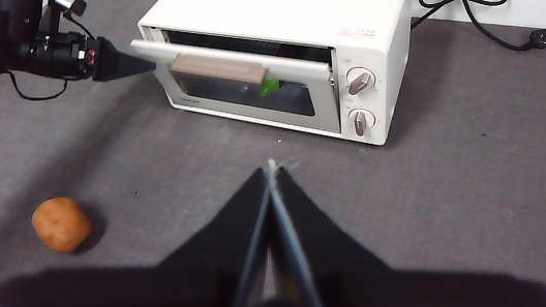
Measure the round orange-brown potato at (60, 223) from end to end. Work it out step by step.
Real size ≈ 7.9 cm
Endpoints: (40, 204), (80, 243)
Size in pixels = √((80 − 40)² + (243 − 204)²) = 56 px
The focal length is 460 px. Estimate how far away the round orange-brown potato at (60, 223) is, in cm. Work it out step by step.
Distance = focal length × real size ÷ size in pixels = 460 × 7.9 ÷ 56 = 64.9 cm
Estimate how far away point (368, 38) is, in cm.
57.3
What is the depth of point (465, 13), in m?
0.894
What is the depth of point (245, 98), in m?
0.721
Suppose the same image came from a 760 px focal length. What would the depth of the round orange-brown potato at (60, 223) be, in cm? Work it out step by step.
Distance = focal length × real size ÷ size in pixels = 760 × 7.9 ÷ 56 = 107.2 cm
